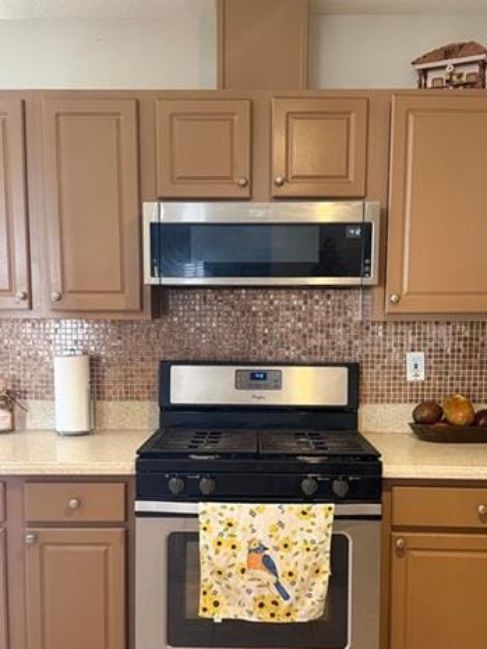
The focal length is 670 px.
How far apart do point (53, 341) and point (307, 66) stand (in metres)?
1.43

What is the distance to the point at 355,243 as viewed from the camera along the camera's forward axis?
91.3 inches

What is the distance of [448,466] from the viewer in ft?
6.87

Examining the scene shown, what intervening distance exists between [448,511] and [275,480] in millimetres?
578

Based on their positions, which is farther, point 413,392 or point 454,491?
point 413,392

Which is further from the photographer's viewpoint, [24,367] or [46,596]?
[24,367]

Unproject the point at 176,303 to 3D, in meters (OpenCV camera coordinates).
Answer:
(-0.27, -0.08, 2.68)

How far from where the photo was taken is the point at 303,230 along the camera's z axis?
2318 millimetres

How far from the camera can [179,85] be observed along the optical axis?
2.77 meters

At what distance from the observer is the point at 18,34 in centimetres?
279

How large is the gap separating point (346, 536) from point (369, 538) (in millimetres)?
70

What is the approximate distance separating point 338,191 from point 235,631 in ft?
5.01

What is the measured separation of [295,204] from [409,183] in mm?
417

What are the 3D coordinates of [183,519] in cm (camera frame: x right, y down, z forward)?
(-19, 62, 205)

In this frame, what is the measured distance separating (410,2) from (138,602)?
2387 mm

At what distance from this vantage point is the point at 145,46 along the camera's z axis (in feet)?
9.10

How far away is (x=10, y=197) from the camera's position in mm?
2437

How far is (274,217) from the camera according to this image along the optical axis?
2.31 meters

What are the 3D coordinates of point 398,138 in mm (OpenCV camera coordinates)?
(535, -633, 2375)

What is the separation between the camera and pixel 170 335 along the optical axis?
8.83ft

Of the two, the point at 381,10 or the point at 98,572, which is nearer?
the point at 98,572
